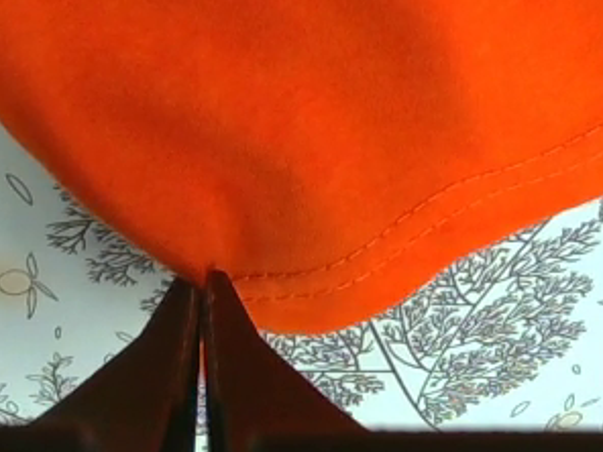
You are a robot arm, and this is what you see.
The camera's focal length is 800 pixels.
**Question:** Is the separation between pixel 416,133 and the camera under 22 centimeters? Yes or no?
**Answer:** yes

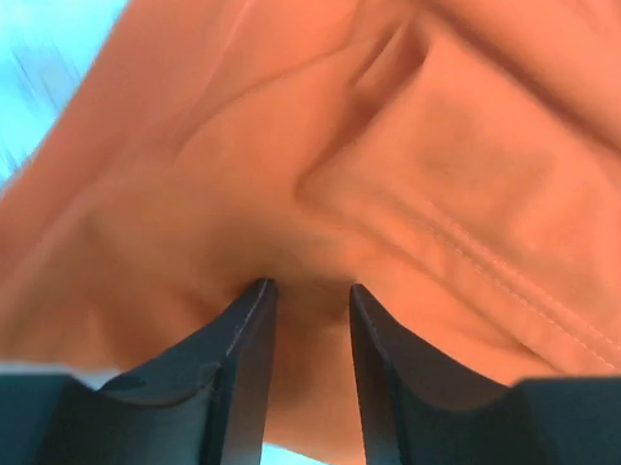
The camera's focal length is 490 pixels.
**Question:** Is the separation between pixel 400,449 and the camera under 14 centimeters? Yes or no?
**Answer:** yes

